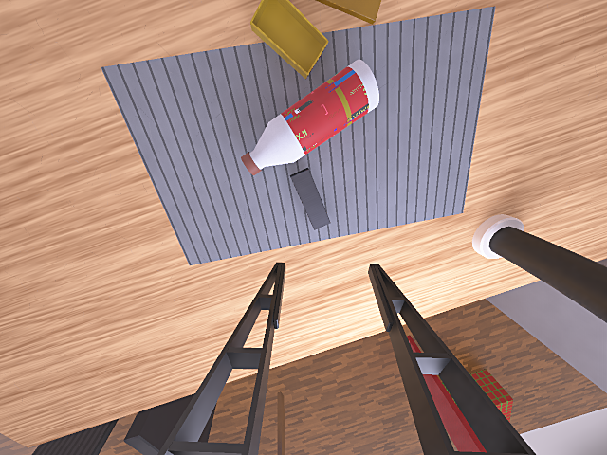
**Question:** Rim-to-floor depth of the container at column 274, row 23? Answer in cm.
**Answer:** 1.9 cm.

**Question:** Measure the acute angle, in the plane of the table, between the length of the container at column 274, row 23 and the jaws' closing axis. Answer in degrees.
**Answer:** 36°.

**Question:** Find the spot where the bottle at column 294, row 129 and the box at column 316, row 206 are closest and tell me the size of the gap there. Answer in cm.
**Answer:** 2.2 cm.

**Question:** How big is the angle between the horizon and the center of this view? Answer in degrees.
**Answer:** 66°.

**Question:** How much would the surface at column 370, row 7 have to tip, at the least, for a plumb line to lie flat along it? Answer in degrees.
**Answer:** 90°.

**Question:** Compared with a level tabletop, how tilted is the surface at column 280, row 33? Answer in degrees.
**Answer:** 0°.

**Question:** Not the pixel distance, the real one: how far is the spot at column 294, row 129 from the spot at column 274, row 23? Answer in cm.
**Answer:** 13.6 cm.

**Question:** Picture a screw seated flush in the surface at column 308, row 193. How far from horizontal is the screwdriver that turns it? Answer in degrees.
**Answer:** 90°.

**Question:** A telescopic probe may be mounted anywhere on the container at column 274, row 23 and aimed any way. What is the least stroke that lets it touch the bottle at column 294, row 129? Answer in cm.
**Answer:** 2.0 cm.

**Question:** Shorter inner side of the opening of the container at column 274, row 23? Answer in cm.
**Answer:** 4.1 cm.

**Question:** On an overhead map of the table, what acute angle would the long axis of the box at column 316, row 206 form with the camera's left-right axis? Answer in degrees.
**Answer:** 67°.

